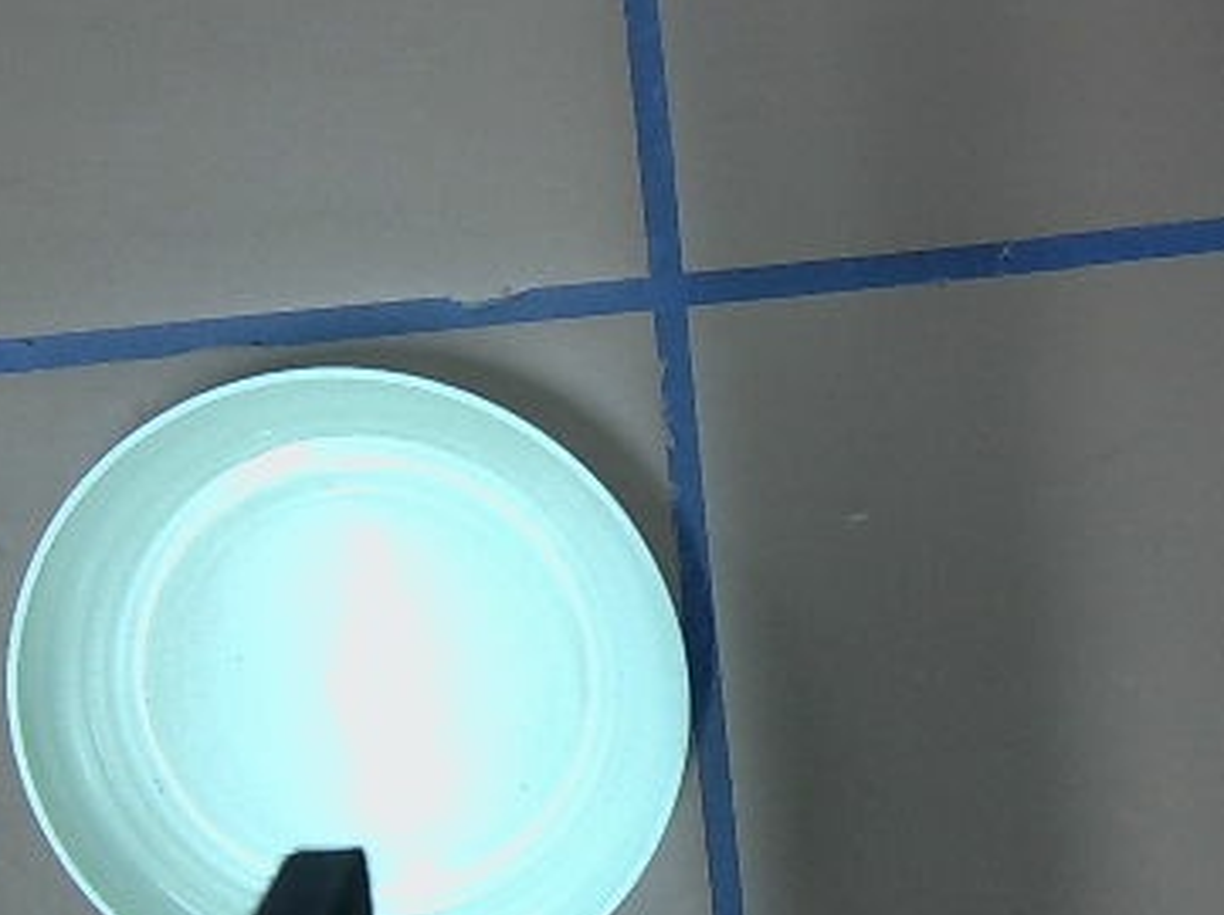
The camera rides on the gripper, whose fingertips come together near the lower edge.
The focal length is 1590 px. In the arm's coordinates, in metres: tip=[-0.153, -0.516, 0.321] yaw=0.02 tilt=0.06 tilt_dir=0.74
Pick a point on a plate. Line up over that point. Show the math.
Plate: pixel (333, 611)
Where the gripper would land: (748, 455)
Gap right in the picture ≈ -0.125 m
Gap up in the picture ≈ -0.044 m
Picture right, in the arm's axes = (cos(yaw), sin(yaw)) = (cos(0.02), sin(0.02)) = (1.000, 0.020)
Picture up, in the arm's axes = (-sin(yaw), cos(yaw)) = (-0.020, 1.000)
Move = gap right * picture right + gap up * picture up = -0.125 * (1.000, 0.020) + (-0.044) * (-0.020, 1.000) = (-0.124, -0.046) m
New position = tip + move = (-0.153, -0.516) + (-0.124, -0.046) = (-0.277, -0.562) m
Distance to move = sqrt((-0.124)^2 + (-0.046)^2) = 0.132 m
Already lined up (within 0.02 m)? 0.132 >= 0.02, so no
